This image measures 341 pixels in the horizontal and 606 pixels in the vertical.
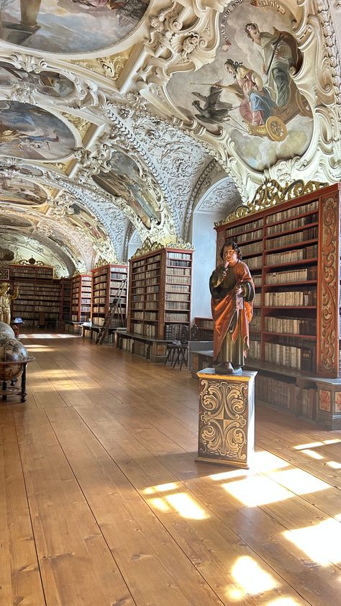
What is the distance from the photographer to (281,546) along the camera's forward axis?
9.34 feet

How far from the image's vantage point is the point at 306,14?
6012 millimetres

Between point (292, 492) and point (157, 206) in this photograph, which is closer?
point (292, 492)

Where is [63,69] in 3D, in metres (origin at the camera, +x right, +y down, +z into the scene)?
(-2.27, -4.96, 8.98)

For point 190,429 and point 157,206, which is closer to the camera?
point 190,429

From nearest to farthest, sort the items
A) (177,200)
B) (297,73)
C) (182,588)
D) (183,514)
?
(182,588)
(183,514)
(297,73)
(177,200)

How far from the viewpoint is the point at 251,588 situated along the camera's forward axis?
2398mm

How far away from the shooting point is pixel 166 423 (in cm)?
598

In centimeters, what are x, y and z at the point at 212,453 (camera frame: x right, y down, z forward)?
(44, 159, 445)

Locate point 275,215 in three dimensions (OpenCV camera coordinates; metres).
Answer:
(2.01, -1.68, 8.12)

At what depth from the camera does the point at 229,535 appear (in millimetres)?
2982

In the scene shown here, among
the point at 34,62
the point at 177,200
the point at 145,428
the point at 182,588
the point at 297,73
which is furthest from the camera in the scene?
the point at 177,200

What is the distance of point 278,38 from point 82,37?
3.58 meters

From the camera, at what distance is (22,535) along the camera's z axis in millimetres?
2924

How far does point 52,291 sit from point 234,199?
2247cm

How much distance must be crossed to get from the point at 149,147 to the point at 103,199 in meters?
6.16

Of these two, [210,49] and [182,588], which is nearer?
[182,588]

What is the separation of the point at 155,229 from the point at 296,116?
7.80m

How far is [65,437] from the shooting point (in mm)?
5219

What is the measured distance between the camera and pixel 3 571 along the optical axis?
8.23 ft

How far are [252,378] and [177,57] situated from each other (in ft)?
21.1

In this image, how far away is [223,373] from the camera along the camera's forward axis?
4.55 metres

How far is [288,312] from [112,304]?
1306 centimetres
